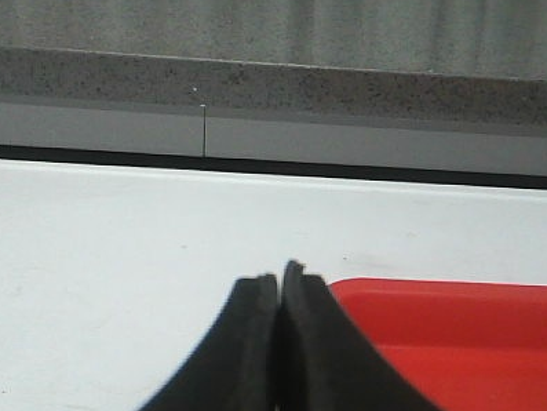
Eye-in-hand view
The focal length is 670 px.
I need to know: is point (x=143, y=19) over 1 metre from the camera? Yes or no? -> no
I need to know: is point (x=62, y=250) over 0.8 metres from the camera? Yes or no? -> no
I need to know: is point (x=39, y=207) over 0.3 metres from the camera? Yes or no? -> yes
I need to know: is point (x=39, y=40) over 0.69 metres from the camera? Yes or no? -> no
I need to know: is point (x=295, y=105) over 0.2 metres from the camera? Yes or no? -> yes
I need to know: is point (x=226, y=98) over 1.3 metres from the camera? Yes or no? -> no
